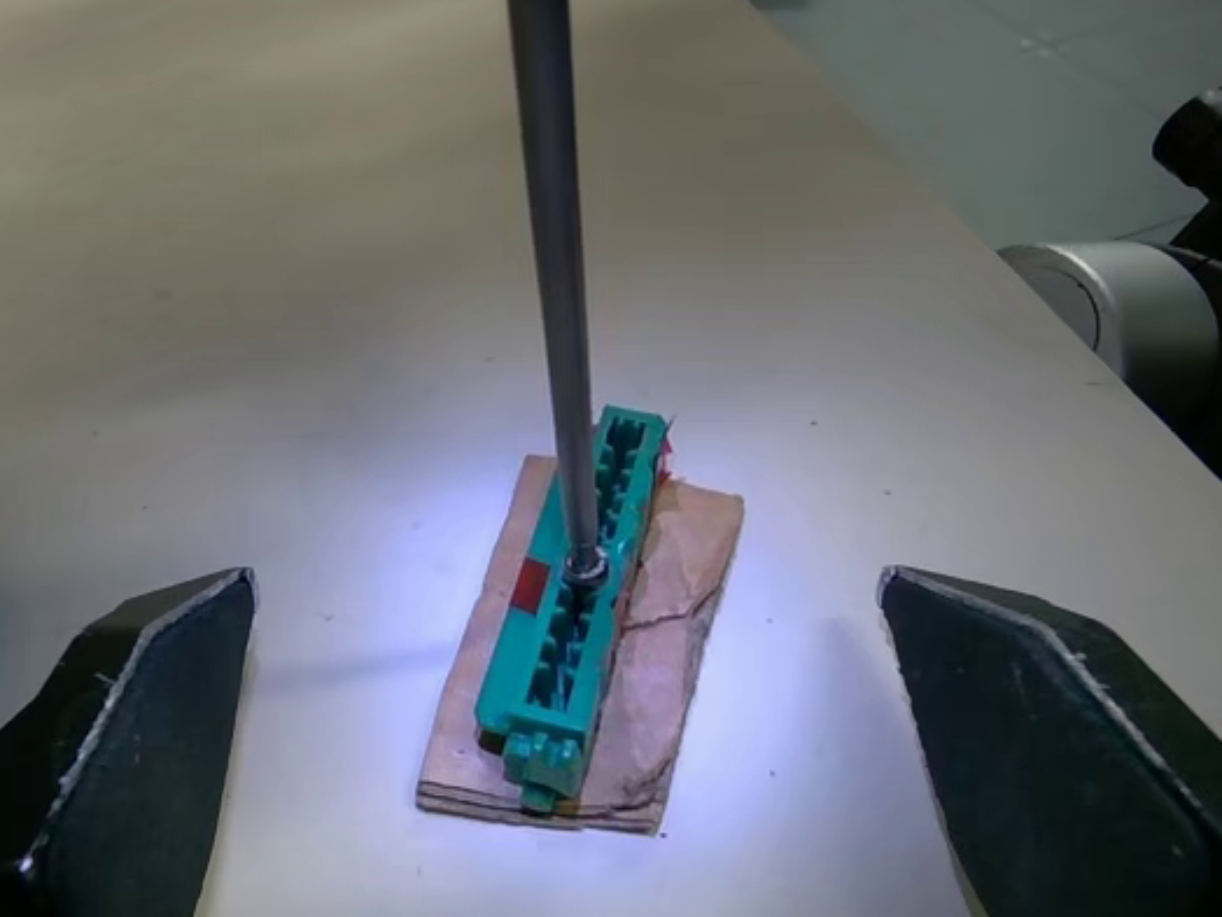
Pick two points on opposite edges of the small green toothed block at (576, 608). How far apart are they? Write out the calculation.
Physical size: about 1.2 cm
Edges: (513, 593), (622, 620)
Apparent size = sqrt((622 - 513)^2 + (620 - 593)^2) = 112 px
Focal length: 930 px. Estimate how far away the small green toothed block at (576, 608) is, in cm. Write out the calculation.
Depth = focal length * physical size / apparent size = 930 * 1.2 / 112 = 10.0 cm
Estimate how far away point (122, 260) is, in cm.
16.3
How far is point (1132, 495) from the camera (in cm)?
11.7
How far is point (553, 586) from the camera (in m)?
0.100
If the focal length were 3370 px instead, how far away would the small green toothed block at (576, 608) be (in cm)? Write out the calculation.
Depth = focal length * physical size / apparent size = 3370 * 1.2 / 112 = 36.1 cm
